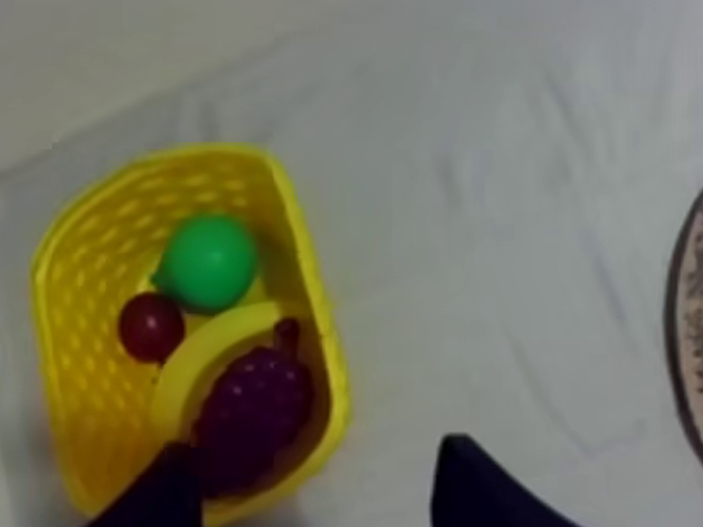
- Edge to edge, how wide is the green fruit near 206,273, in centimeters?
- It measures about 6.3 centimeters.
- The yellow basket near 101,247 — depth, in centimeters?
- 45.4 centimeters or so.
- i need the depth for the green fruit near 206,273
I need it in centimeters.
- 45.2 centimeters.
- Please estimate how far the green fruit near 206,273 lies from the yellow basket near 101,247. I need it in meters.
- 0.078 meters or so.
